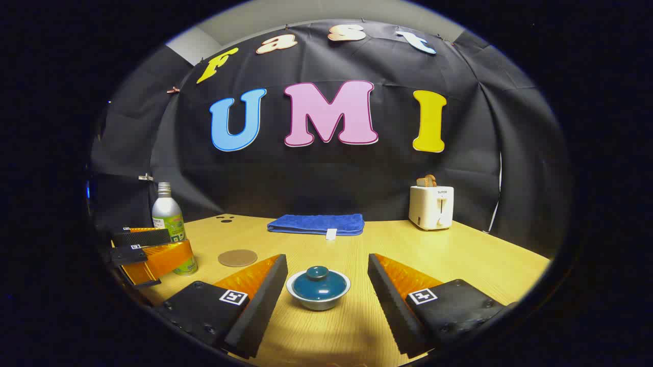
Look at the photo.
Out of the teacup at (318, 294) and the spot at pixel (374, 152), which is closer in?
The teacup at (318, 294), it seems.
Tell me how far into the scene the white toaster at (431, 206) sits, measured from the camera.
It's about 484 mm away.
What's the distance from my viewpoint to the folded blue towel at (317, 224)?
I'd say 620 mm.
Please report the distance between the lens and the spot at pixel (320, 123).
Estimated at 636 mm.
